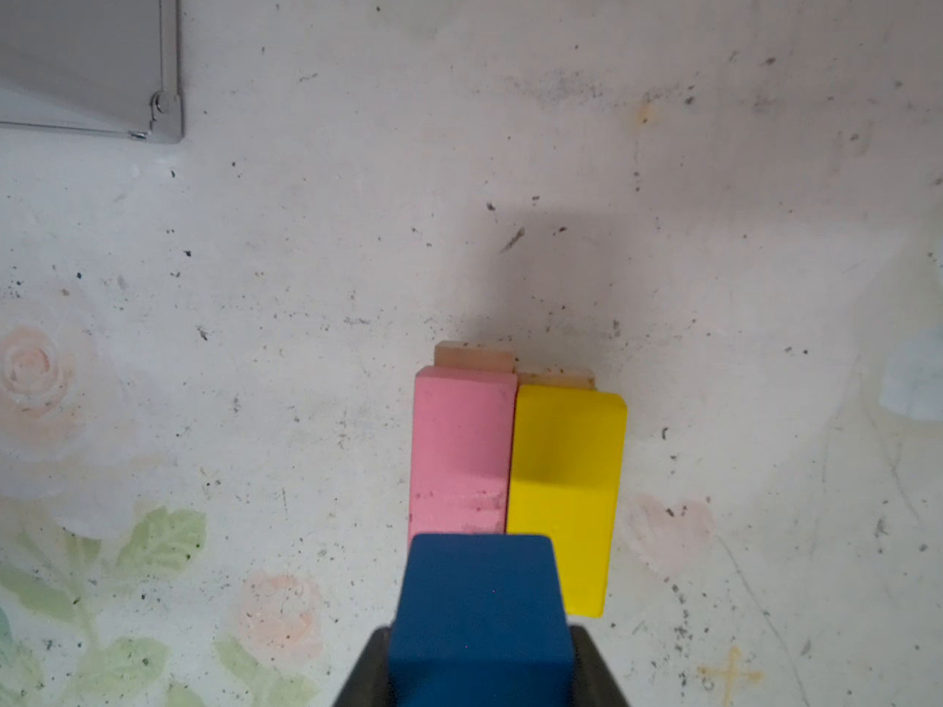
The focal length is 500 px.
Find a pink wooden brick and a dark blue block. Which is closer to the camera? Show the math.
Pink wooden brick: at (460, 454), depth ≈ 13.8 cm
Dark blue block: at (480, 638), depth ≈ 8.1 cm
Comparison: 8.1 < 13.8
Answer: dark blue block
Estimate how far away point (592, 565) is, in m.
0.139
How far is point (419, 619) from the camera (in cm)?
8.5
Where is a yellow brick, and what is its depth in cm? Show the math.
Position in the image: (569, 426)
Endpoints: (509, 494), (615, 506)
Size in the image = √((615 − 509)² + (506 − 494)²) = 107 px
True size ≈ 2.9 cm
Depth = focal length × true size / size in the image = 500 × 2.9 / 107 = 13.6 cm
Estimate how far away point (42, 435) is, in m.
0.226
